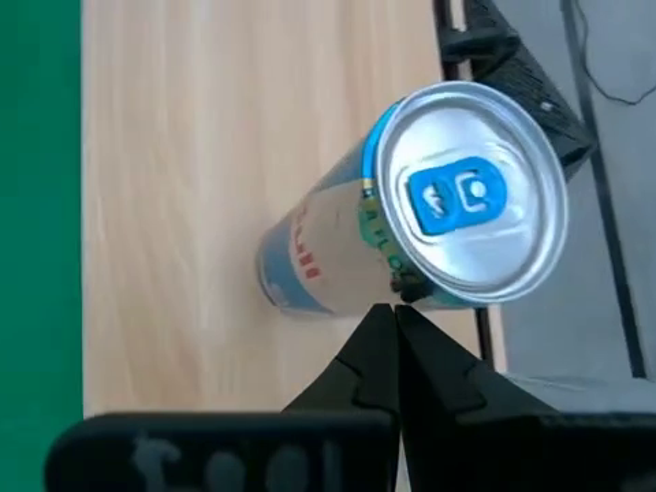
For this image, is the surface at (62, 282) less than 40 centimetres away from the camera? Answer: yes
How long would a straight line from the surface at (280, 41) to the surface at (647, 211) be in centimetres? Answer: Around 193.6 centimetres.
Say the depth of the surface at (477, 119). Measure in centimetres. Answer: It's 10.2 centimetres away.
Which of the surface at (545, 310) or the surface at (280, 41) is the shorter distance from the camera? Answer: Going with the surface at (280, 41).
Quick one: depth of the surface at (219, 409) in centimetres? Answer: The camera is 19.7 centimetres from the surface at (219, 409).
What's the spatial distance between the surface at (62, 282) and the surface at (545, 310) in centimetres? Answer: roughly 146.4 centimetres
